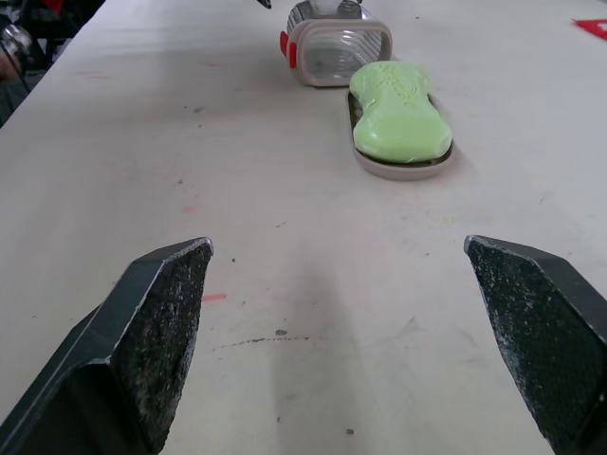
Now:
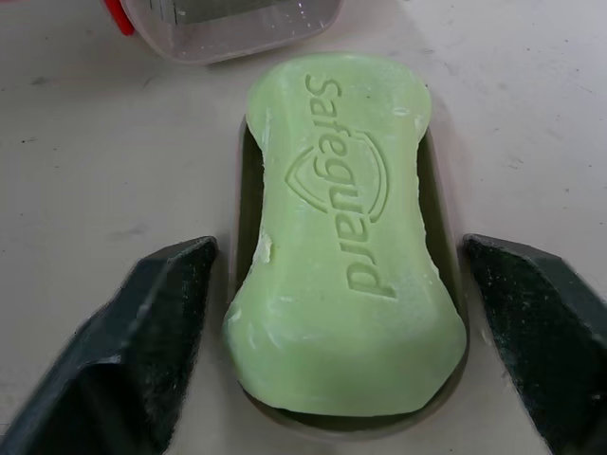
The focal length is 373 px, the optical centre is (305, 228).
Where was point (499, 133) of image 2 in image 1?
[466, 111]
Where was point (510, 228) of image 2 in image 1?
[473, 137]
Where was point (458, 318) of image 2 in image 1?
[446, 132]
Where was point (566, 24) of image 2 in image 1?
[497, 80]
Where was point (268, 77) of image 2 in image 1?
[358, 76]
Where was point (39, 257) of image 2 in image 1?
[250, 140]
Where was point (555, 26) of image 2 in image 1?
[492, 81]
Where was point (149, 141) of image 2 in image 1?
[295, 110]
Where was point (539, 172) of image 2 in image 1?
[486, 123]
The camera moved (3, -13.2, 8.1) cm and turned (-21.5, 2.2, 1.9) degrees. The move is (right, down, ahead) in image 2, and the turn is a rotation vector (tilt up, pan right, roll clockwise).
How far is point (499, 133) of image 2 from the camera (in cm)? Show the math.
In image 1: (466, 111)
Lens distortion: small
Corrected for the turn = (466, 111) rotated by (21.5, -2.2, -1.9) degrees = (476, -76)
Shift in y = -76 - 133 = -209 px
Pixels from centre = -76 - 228 = -304 px
Depth = (focal length * move down - pixels from centre * move ahead) / shift = (373 * (-13.2) - (-304) * 8.1) / (-209) = (-4923.6 - (-2462.4)) / (-209) = -2461.2 / (-209) = 11.8 cm
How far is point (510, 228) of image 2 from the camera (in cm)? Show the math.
In image 1: (473, 137)
Lens distortion: small
Corrected for the turn = (473, 137) rotated by (21.5, -2.2, -1.9) degrees = (480, -38)
Shift in y = -38 - 228 = -266 px
Pixels from centre = -38 - 228 = -266 px
Depth = (focal length * move down - pixels from centre * move ahead) / shift = (373 * (-13.2) - (-266) * 8.1) / (-266) = (-4923.6 - (-2154.6)) / (-266) = -2769 / (-266) = 10.4 cm
